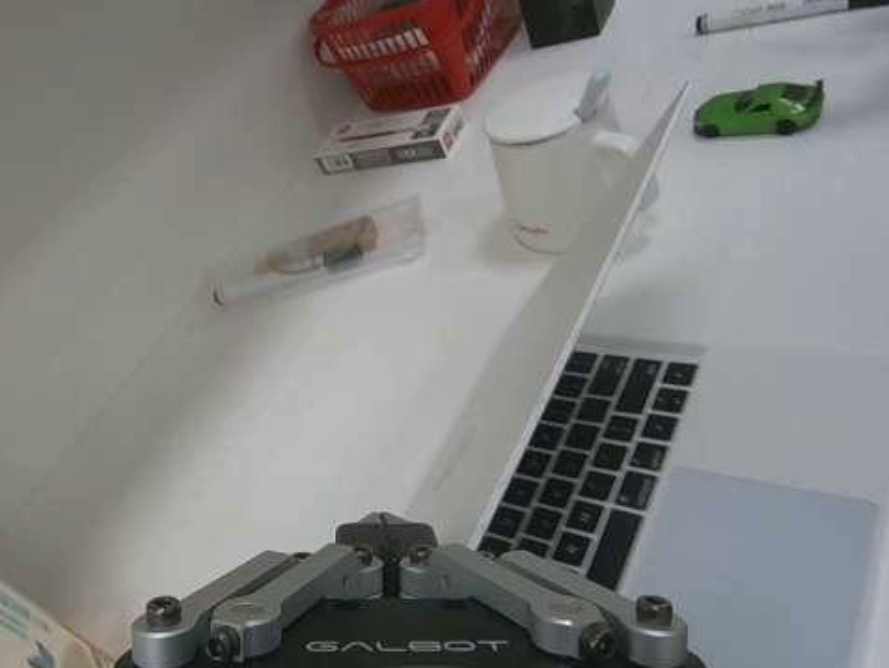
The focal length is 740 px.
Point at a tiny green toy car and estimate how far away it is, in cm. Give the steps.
Location: (783, 109)
Edge pixels: (757, 87), (759, 134)
Span in pixels = √((759 - 757)² + (134 - 87)²) = 47 px
Real span ≈ 3.3 cm
Distance from the camera = focal length · real span / span in pixels = 740 · 3.3 / 47 = 52.0 cm
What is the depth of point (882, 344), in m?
0.373
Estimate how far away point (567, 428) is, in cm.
41.0
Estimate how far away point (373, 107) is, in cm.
80.3
